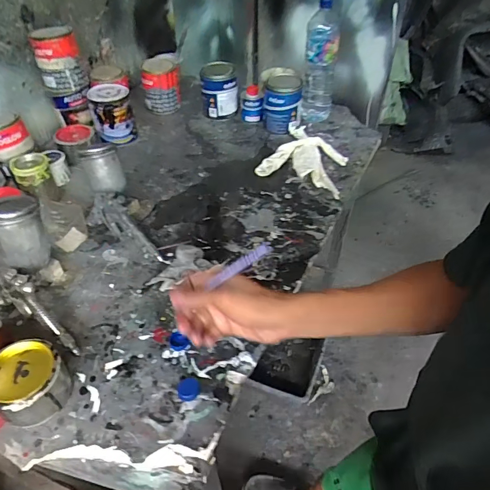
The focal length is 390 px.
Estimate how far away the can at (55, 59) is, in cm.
103.4
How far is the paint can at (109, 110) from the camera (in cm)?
108.9
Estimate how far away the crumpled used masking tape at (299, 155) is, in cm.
102.9
